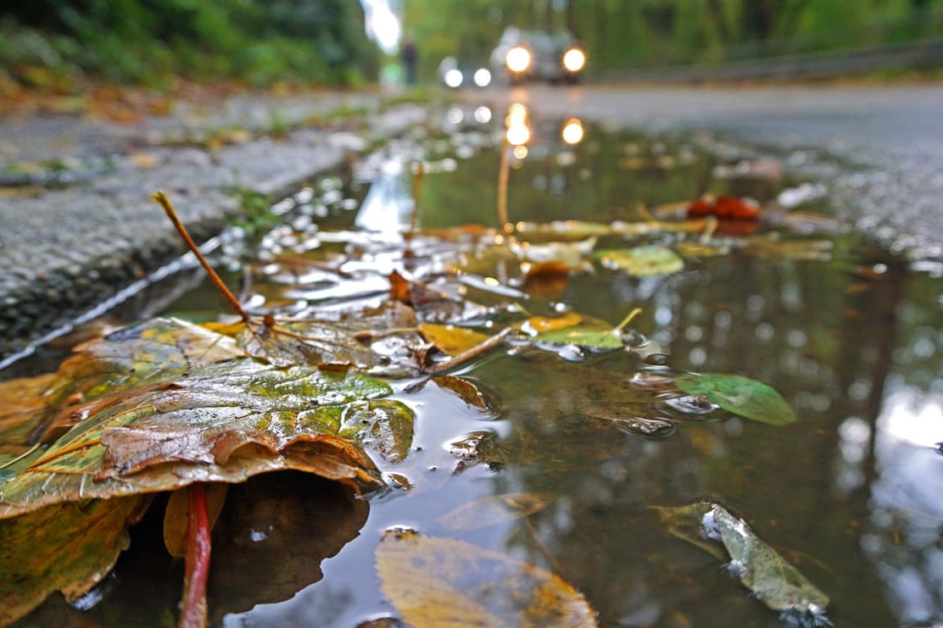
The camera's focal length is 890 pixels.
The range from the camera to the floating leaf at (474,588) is 11.1 inches.
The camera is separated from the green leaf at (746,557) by 11.6 inches.
